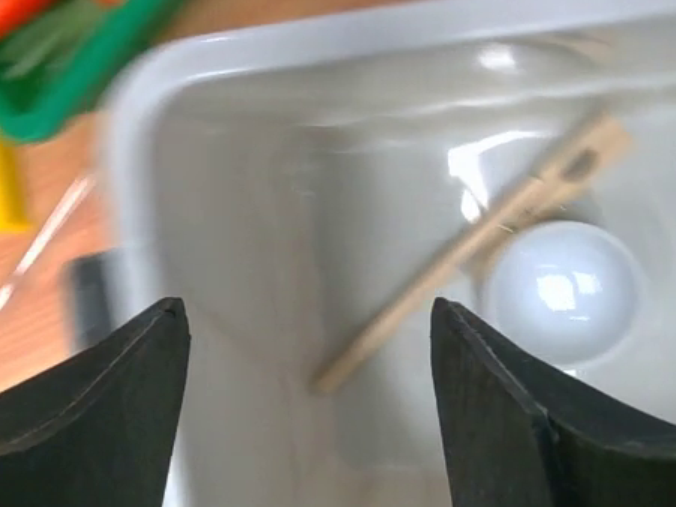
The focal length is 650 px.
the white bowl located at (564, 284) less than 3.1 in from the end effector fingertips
No

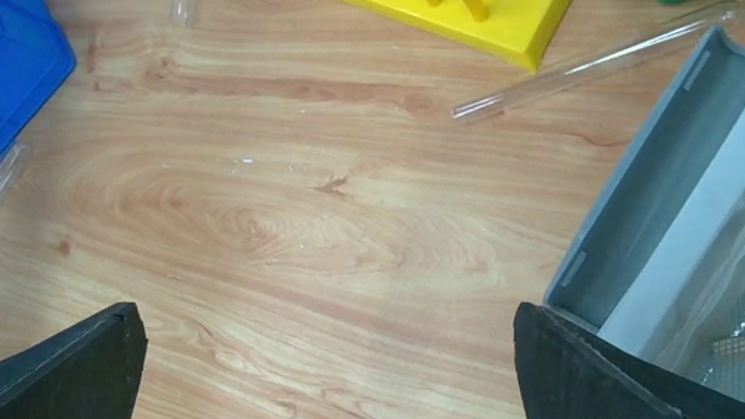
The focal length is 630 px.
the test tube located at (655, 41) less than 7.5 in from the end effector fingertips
No

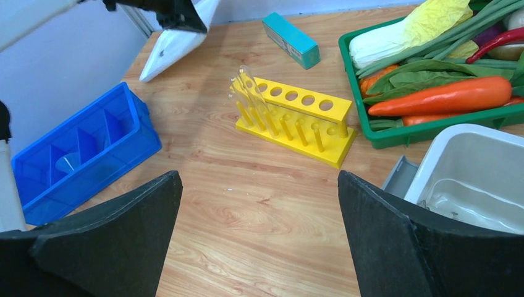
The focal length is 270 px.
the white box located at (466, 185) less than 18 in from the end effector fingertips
Yes

